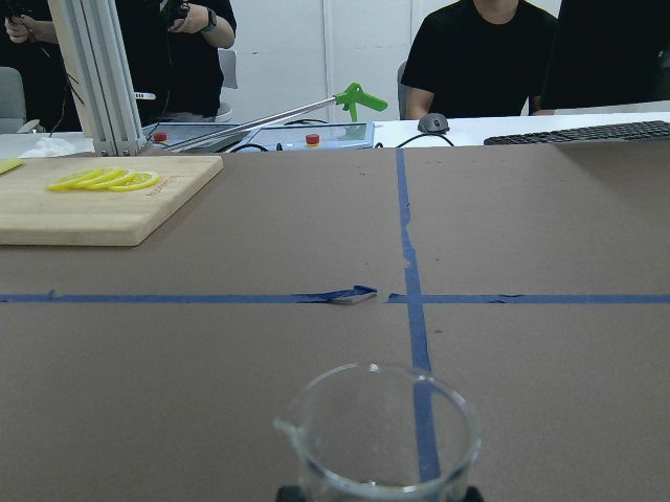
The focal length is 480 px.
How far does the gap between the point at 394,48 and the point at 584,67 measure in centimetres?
186.3

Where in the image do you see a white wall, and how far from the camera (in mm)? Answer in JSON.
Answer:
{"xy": [356, 43], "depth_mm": 2396}

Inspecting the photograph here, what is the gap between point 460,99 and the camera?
1559mm

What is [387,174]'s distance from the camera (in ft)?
1.92

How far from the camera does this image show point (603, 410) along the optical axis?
0.23m

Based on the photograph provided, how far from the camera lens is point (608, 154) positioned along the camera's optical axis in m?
0.62

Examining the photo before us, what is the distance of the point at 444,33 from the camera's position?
1.52m

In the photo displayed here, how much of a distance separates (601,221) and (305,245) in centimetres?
26.7

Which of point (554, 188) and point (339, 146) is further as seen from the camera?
point (339, 146)

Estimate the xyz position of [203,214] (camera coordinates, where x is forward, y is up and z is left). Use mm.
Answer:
(492, 35, 135)

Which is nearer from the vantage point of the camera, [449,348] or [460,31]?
[449,348]

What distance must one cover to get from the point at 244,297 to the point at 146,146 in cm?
45.1

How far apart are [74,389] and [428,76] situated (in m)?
1.51

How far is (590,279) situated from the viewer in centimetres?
34.5

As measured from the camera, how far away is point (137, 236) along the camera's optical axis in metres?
0.43

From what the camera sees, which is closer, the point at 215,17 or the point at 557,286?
the point at 557,286

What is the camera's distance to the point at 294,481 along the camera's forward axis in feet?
0.68

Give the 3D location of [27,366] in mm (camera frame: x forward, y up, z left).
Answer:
(286, -70, 183)

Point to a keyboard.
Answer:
(582,134)
